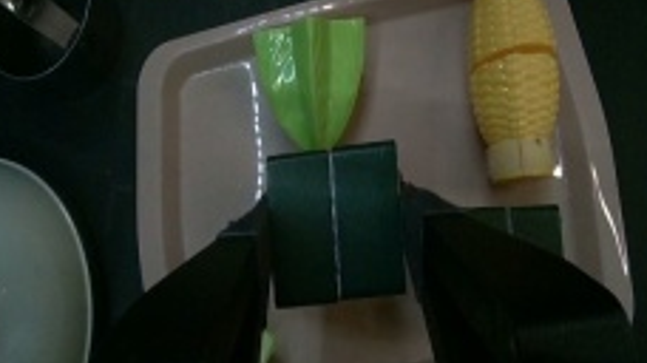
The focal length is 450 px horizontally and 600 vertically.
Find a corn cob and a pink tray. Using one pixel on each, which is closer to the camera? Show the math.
Corn cob: pixel (517, 60), depth ≈ 21.0 cm
Pink tray: pixel (191, 89), depth ≈ 24.6 cm
Depths: 21.0 < 24.6
Answer: corn cob
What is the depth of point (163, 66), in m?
0.238
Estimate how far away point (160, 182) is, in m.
0.228
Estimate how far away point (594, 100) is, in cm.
22.5
